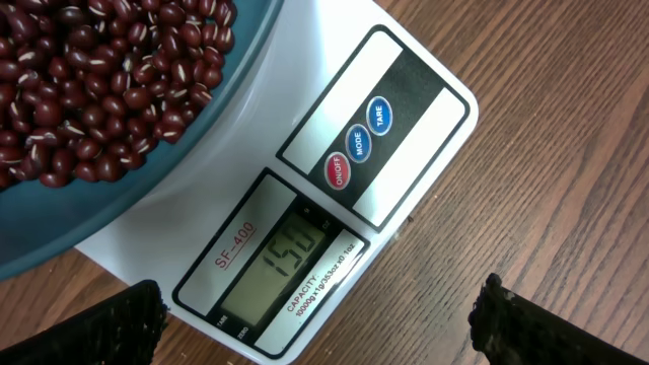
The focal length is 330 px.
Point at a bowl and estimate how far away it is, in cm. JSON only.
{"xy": [86, 203], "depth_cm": 9.2}
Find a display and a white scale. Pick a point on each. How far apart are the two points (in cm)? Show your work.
Display: at (296, 239), depth ≈ 14.0 cm
White scale: at (256, 234), depth ≈ 13.6 cm
Gap in the image plane ≈ 1.7 cm
Depth gap = 14.0 − 13.6 = 0.4 cm
Distance = √(gap in the image plane² + depth gap²) = √(1.7² + 0.4²) = 1.7 cm
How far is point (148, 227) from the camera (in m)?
0.13
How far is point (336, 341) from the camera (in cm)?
16.2
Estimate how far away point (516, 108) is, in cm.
15.8
